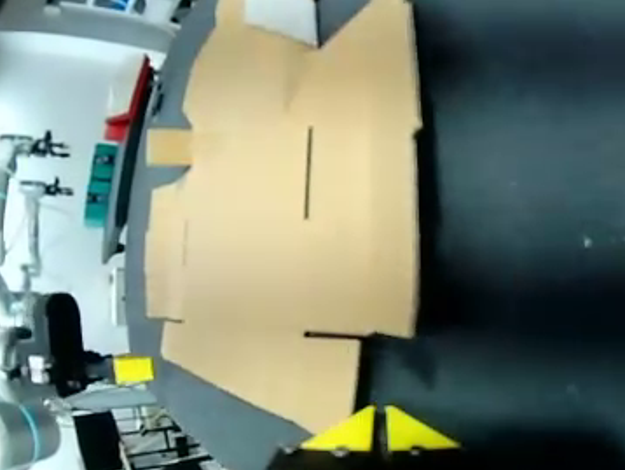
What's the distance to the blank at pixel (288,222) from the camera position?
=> About 6.7 inches.
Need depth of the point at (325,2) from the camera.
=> About 7.1 inches.
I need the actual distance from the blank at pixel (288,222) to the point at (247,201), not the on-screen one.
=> About 2.1 inches.
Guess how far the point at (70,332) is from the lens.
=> About 13.4 inches.
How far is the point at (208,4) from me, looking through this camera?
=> About 19.2 inches.
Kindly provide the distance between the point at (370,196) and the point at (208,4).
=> About 21.7 inches.
